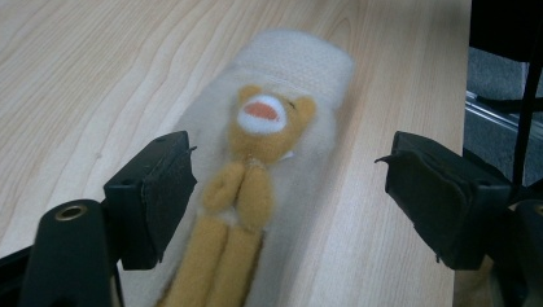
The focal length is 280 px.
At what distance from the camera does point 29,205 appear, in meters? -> 0.158 m
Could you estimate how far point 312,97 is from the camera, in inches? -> 6.4 in
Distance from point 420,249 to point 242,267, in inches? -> 4.6 in
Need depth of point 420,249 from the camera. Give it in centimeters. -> 17.8 cm
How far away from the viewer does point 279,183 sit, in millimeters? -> 145 mm
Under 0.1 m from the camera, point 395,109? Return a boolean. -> false
